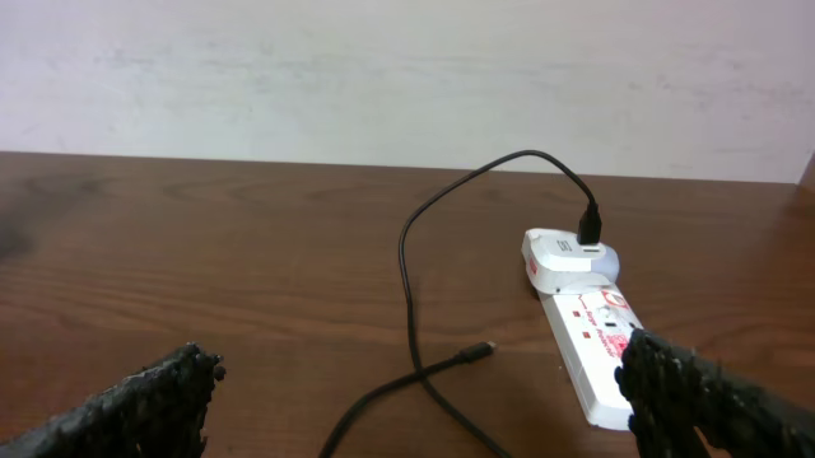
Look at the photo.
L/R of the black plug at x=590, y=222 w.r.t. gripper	right
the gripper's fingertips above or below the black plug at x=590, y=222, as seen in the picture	below
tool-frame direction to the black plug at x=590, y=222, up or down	down
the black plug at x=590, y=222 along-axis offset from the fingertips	235 mm
